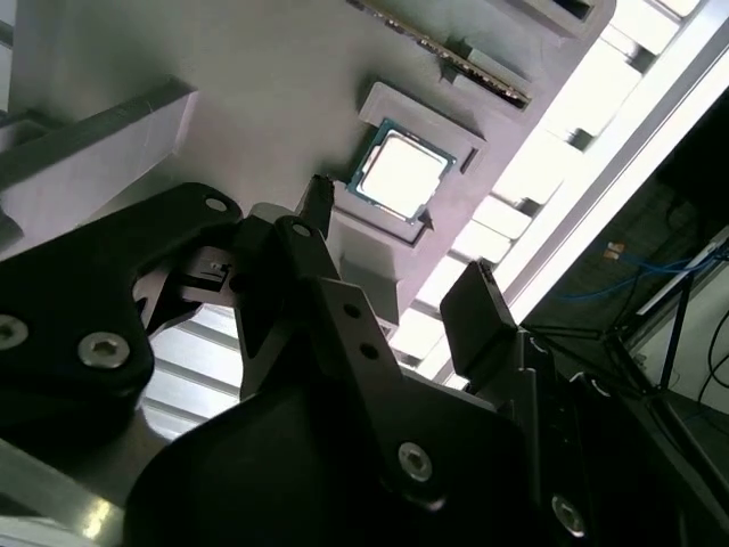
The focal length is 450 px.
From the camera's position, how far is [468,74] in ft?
0.570

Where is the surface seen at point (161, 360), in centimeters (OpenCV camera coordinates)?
(-13.2, 5.9, 29.4)

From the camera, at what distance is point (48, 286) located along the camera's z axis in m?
0.068

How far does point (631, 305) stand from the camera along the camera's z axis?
1.276 metres

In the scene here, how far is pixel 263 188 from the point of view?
22.3cm

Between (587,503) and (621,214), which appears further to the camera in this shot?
(621,214)

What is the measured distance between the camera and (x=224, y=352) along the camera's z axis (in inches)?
11.35

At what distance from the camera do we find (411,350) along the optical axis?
28.6 centimetres

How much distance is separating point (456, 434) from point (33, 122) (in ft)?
0.738

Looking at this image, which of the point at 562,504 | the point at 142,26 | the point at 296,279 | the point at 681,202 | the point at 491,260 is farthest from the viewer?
the point at 681,202

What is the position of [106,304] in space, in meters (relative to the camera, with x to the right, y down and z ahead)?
(-0.040, 0.005, 0.070)

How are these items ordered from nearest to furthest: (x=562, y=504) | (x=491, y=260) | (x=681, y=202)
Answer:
(x=562, y=504)
(x=491, y=260)
(x=681, y=202)

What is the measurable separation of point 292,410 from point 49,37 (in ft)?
0.686

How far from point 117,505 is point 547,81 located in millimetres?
211

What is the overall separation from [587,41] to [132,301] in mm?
201

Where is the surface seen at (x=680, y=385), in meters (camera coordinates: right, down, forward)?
(0.922, 0.334, 1.296)

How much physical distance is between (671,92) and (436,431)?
0.700 feet

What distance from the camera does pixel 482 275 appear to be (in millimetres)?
145

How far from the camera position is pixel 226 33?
0.187 m

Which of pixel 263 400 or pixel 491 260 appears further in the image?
pixel 491 260

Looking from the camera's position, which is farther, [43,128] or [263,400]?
[43,128]

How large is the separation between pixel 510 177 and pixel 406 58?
0.258ft

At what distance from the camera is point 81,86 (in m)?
0.199
